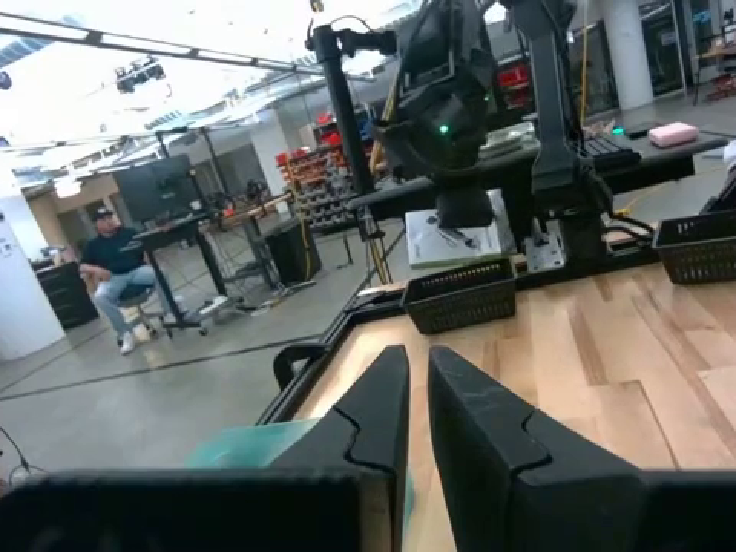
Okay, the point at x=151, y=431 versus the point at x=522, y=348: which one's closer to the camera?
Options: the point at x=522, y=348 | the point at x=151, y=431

the point at x=522, y=348

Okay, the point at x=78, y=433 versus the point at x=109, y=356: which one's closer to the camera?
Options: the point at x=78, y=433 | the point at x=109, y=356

the point at x=78, y=433

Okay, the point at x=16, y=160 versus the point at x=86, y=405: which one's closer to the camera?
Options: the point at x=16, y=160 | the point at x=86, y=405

the point at x=86, y=405

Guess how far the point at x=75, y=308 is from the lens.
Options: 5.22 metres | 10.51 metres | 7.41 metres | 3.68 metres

5.22 metres

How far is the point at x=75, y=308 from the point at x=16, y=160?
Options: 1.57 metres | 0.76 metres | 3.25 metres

1.57 metres

